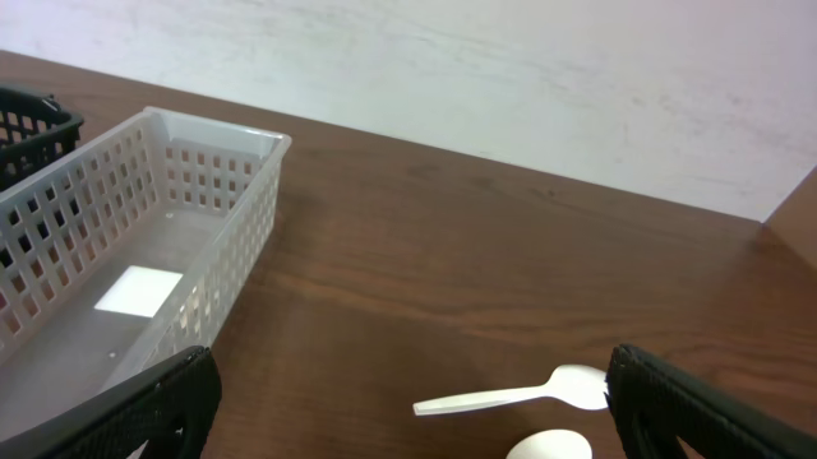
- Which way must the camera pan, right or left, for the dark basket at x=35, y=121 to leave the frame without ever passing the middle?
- Right
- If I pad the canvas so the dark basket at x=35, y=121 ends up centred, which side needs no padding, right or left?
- Right
